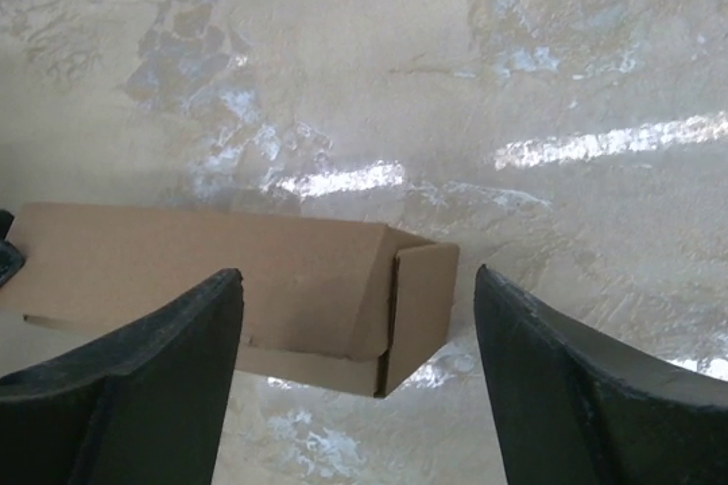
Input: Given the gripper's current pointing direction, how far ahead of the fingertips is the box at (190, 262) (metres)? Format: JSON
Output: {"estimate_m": 0.028}
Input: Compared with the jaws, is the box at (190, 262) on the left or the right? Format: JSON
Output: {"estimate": "left"}
